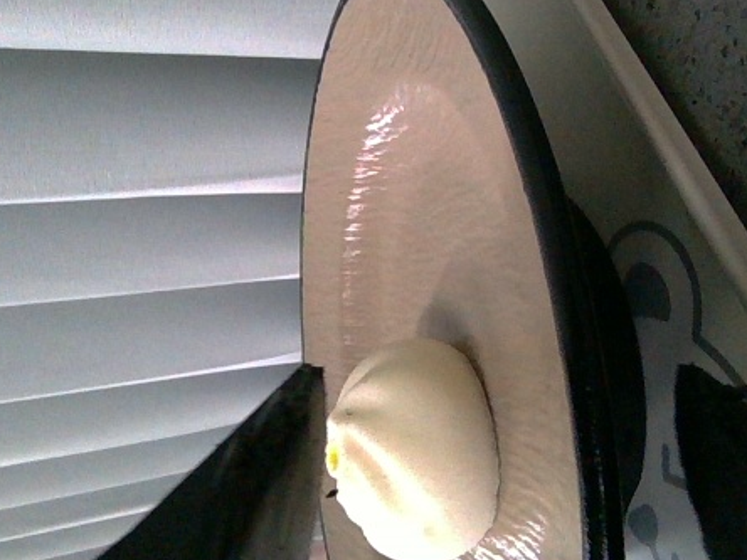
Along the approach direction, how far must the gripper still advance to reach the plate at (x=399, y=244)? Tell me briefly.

About 13.0 centimeters, forward only.

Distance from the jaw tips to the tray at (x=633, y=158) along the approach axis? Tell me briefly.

5.5 centimeters along the approach axis.

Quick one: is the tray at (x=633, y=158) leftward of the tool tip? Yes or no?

no

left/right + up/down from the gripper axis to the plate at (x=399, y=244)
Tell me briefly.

You'd move 2.0 centimeters left and 5.4 centimeters down.

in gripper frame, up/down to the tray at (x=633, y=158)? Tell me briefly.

Offset is 1.2 centimeters up.

